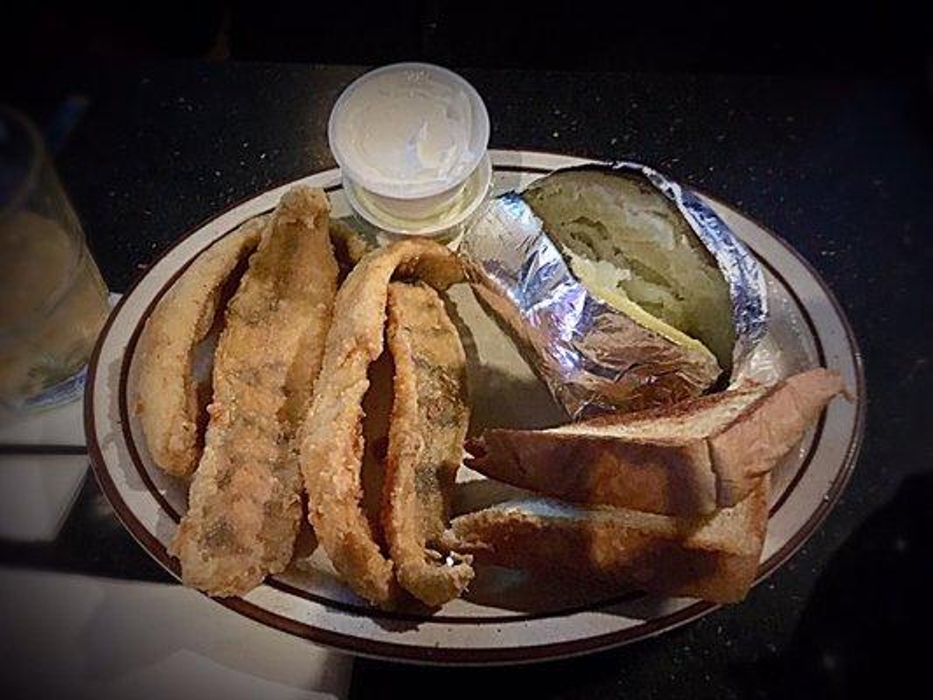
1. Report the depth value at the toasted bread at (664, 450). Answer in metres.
0.54 m
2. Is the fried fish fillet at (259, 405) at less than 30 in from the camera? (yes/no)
yes
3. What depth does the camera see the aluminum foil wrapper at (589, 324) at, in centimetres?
58 cm
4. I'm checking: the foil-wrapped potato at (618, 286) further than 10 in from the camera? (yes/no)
yes
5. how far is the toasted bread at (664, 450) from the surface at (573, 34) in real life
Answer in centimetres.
30 cm
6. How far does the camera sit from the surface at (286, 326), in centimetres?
61 cm
